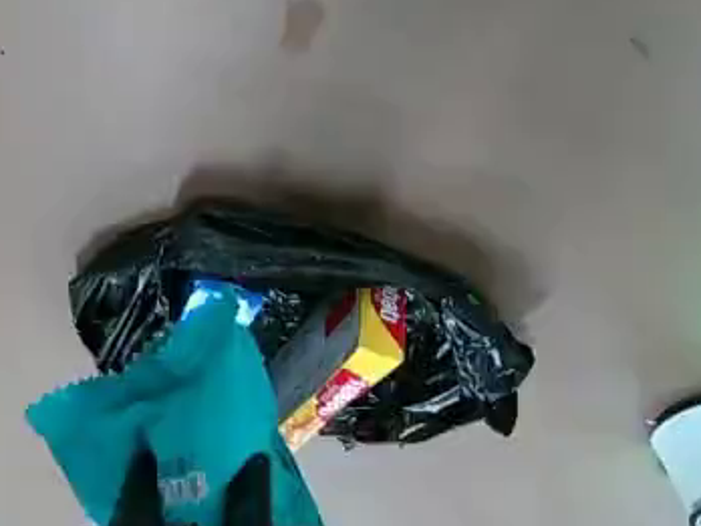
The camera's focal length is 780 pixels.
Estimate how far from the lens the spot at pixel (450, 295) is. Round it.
It's roughly 61cm from the lens.
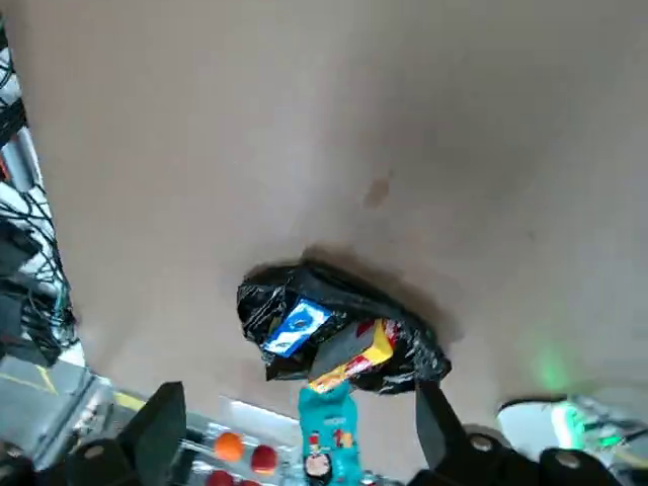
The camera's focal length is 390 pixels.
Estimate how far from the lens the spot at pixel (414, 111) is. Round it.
It's roughly 42cm from the lens.
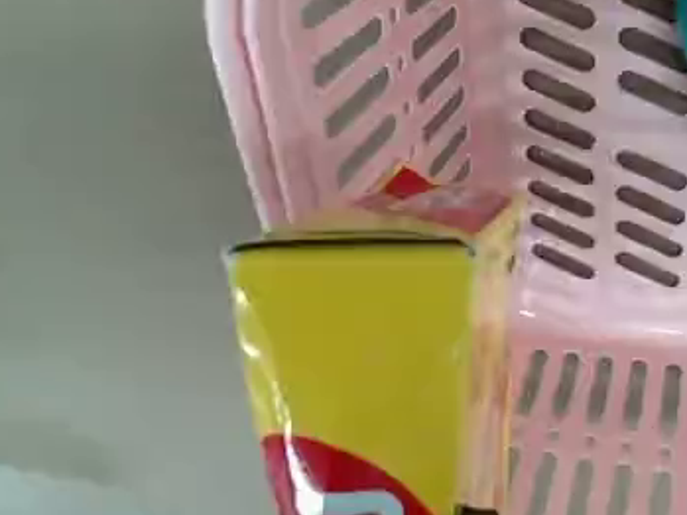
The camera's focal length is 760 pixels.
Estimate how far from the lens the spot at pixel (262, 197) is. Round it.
It's roughly 22cm from the lens.
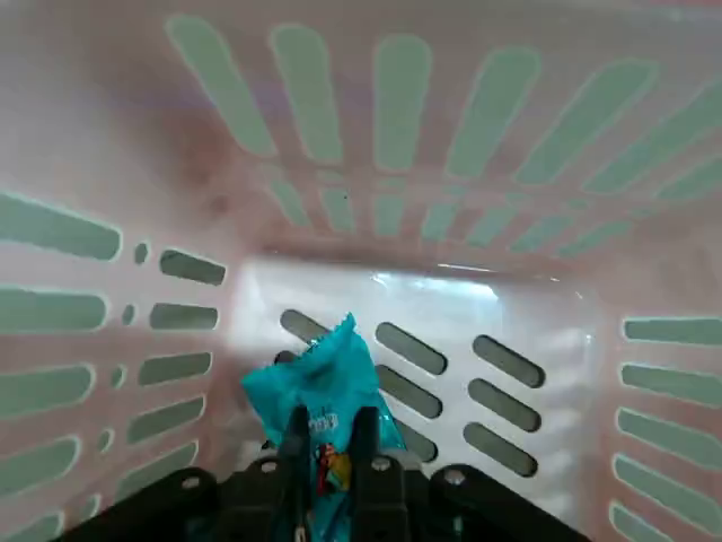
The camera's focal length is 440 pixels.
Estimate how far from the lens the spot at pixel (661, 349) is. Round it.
It's roughly 15cm from the lens.
